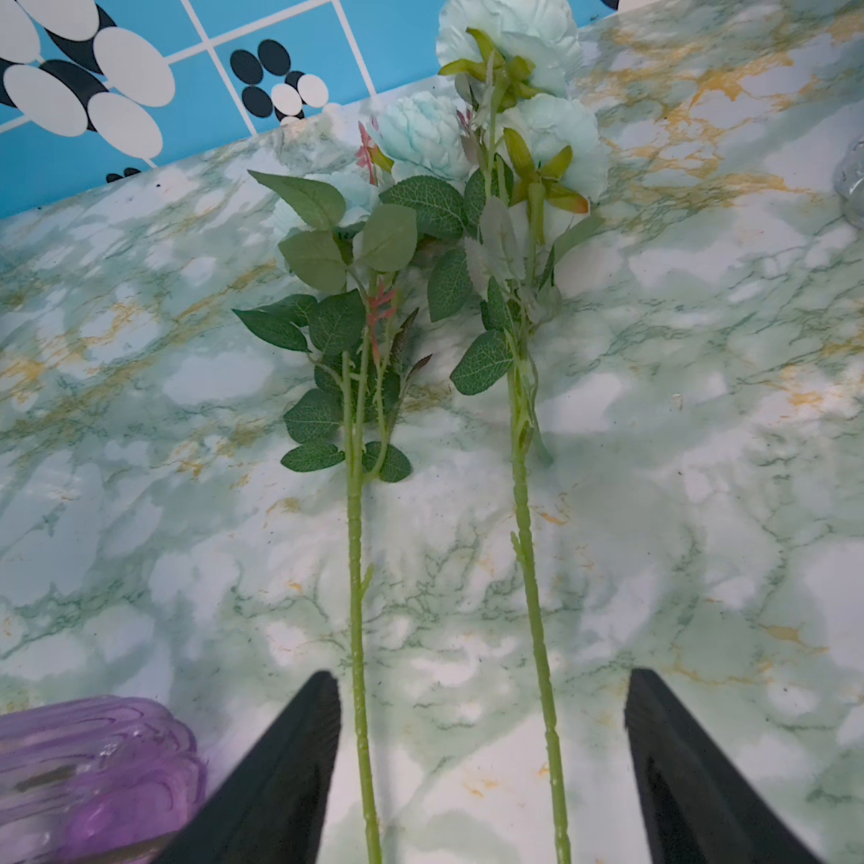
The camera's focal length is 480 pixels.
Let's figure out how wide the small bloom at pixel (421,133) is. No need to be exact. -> ~5 centimetres
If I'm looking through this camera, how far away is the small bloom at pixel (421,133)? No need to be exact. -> ~27 centimetres
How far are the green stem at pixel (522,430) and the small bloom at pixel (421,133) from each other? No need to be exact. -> ~17 centimetres
